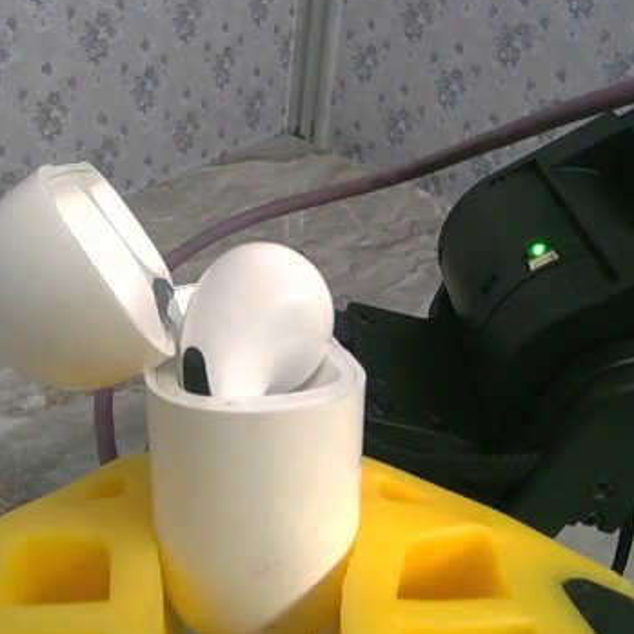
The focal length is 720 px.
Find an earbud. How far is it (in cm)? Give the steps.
Position in the image: (260, 313)
Endpoints: (184, 320), (333, 320)
Size in the image = 333 − 184 = 149 px
Real size ≈ 1.5 cm
Distance from the camera = focal length × real size / size in the image = 720 × 1.5 / 149 = 7.2 cm
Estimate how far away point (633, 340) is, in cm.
15.6
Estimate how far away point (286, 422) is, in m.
0.060
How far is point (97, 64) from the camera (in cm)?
69.3
